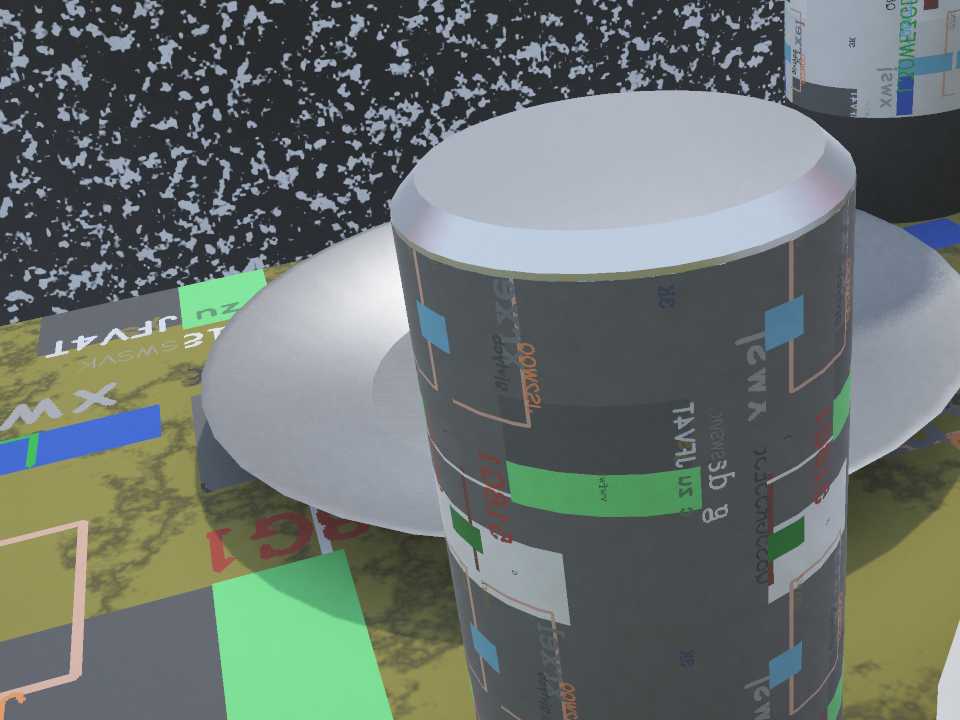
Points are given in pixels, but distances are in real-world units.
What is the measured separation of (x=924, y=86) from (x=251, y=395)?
251mm

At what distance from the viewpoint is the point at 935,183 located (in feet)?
1.387

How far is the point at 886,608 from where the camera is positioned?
0.835 feet

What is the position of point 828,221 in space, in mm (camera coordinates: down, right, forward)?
(-18, 44, 150)

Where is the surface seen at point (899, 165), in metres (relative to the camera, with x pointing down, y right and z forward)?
(-0.069, 0.150, 0.420)

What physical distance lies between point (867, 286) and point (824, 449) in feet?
0.684

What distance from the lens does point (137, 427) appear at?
0.367m

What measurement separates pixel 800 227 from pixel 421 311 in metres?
0.052

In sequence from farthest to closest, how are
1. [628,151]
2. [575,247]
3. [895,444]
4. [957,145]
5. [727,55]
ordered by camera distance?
[727,55] > [957,145] > [895,444] > [628,151] > [575,247]

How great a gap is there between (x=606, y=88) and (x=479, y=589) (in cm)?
63.4

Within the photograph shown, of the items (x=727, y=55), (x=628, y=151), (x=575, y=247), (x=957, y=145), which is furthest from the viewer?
(x=727, y=55)

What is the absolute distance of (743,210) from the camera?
0.473 feet

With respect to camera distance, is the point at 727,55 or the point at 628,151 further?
the point at 727,55

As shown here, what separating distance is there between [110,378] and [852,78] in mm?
276

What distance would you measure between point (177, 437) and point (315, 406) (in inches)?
1.87

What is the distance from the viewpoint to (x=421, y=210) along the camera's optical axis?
160 millimetres

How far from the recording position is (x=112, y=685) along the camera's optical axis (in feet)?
0.865

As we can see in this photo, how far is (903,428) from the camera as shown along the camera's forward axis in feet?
0.909

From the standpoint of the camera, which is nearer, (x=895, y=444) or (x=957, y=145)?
(x=895, y=444)

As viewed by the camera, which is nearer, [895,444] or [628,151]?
[628,151]

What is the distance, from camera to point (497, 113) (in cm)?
76.1

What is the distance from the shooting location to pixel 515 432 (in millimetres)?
158

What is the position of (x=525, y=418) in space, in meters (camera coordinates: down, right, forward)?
(0.008, 0.006, 0.156)
